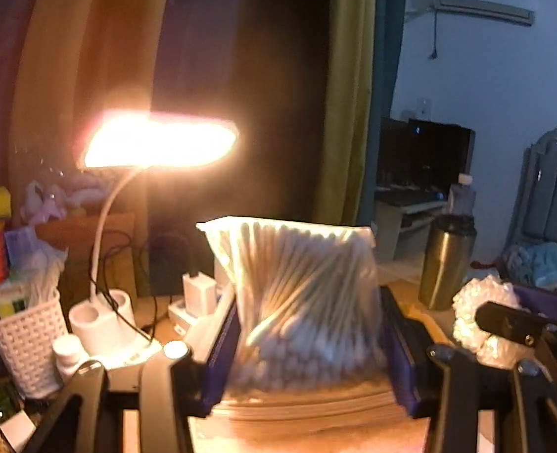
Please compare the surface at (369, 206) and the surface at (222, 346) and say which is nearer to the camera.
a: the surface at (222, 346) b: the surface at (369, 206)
a
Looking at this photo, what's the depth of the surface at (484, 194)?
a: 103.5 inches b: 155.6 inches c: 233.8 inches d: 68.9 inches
d
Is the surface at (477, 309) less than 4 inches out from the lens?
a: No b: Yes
a
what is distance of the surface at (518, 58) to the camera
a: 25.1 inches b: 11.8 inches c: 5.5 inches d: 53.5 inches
d
